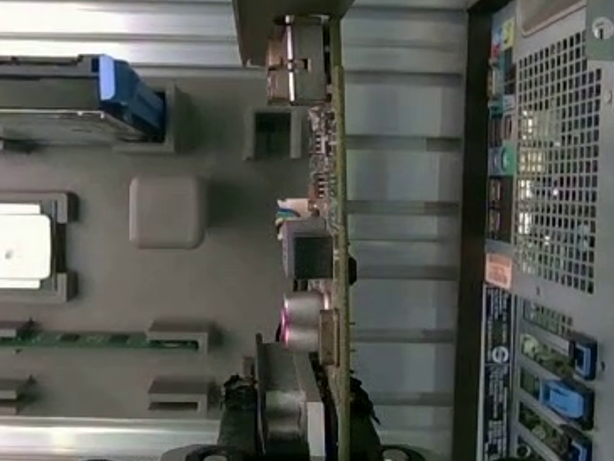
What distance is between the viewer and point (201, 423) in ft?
1.350

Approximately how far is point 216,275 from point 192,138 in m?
0.084

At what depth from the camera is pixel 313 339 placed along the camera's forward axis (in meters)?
0.141

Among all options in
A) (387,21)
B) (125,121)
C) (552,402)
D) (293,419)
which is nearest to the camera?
(293,419)

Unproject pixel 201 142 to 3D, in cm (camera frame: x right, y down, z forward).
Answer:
(-6.4, -5.3, 39.6)

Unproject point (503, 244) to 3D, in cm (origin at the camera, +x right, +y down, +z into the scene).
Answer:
(10.8, 0.8, 37.3)

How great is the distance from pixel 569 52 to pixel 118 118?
0.653 ft

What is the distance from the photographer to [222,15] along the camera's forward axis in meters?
0.398

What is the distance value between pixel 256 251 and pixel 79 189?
0.113 m

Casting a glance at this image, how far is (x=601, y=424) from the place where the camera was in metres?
0.269

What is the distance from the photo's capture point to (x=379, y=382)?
0.419 m

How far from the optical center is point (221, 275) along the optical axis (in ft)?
1.321

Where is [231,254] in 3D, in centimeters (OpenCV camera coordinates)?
(-4.6, 1.5, 40.2)

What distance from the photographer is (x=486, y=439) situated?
16.12 inches

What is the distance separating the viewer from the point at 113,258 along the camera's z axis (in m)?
0.395

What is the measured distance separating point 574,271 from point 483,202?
0.111m

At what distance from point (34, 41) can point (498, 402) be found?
35.7 centimetres

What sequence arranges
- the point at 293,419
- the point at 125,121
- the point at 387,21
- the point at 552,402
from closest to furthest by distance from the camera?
the point at 293,419, the point at 125,121, the point at 552,402, the point at 387,21

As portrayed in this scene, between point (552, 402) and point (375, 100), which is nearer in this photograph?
point (552, 402)

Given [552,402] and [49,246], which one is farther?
[49,246]

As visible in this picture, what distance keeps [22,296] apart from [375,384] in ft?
0.724

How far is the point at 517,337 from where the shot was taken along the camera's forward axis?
40.1 centimetres
